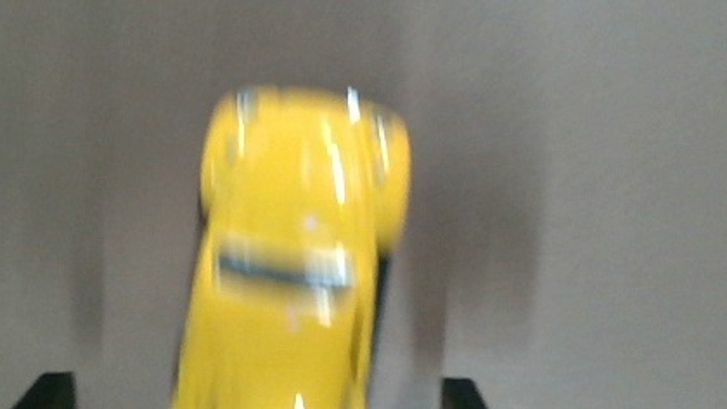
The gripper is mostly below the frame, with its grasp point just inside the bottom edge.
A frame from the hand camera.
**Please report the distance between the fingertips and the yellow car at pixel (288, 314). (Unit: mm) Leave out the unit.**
45

